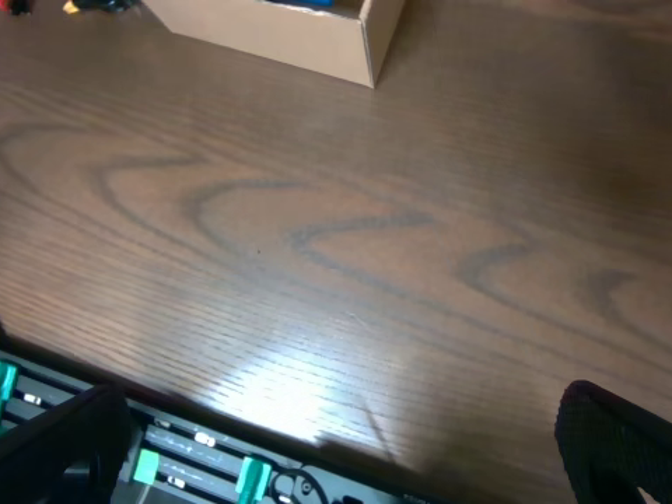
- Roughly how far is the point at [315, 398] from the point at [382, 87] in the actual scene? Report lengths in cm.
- 25.8cm
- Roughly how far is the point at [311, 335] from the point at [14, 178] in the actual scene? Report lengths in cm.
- 31.1cm
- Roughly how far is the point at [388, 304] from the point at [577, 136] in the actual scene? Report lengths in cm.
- 19.5cm
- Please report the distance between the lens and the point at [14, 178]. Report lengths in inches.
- 16.4in
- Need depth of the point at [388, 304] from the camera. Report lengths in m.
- 0.361m
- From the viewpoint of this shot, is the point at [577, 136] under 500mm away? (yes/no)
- yes
